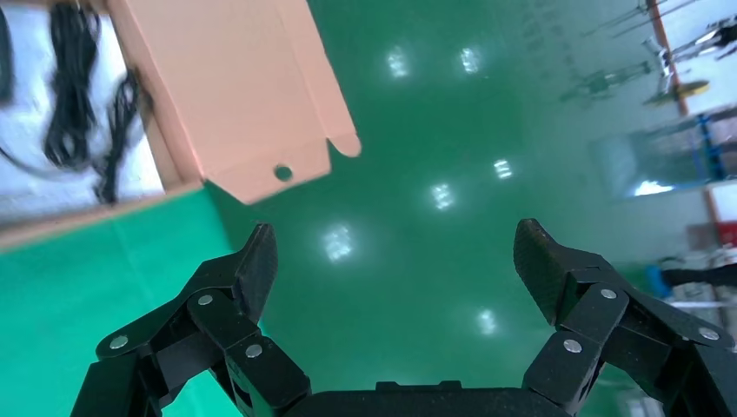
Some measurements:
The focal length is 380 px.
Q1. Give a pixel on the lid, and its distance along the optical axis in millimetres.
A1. 235,96, 457 mm

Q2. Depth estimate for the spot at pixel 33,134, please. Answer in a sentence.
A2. The camera sees the spot at pixel 33,134 at a depth of 367 mm.

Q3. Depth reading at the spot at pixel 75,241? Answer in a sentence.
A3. The distance between the camera and the spot at pixel 75,241 comes out to 374 mm.

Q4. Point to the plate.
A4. I can't tell, because I don't see any plate.

